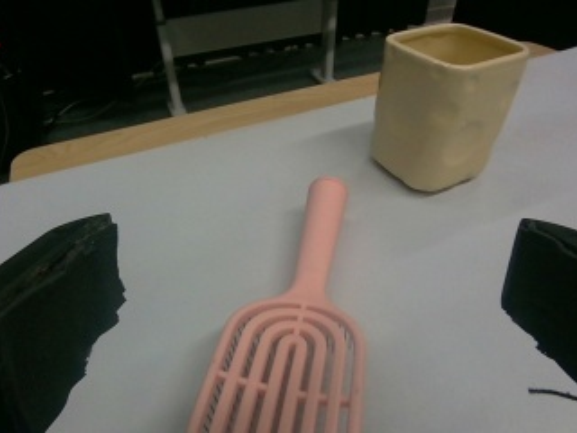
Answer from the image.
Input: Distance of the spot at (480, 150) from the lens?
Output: 32cm
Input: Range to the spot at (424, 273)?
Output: 27cm
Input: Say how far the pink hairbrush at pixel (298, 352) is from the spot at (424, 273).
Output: 12cm
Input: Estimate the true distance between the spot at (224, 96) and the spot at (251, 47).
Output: 26cm
